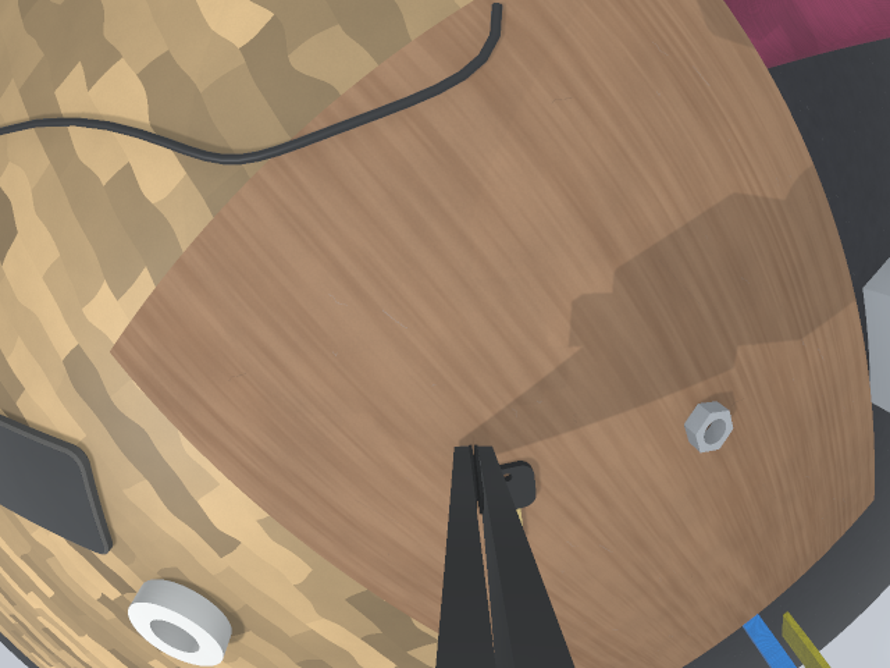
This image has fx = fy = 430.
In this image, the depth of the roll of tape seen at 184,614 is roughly 0.164 m.
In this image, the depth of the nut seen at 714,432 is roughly 0.164 m.
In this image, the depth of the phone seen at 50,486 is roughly 0.149 m.
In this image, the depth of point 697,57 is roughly 0.123 m.
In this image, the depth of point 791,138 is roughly 0.133 m.
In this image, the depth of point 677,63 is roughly 0.124 m.
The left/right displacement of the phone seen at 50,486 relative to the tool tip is 0.217 m to the left.
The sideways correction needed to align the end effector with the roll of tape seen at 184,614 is 0.147 m to the left.
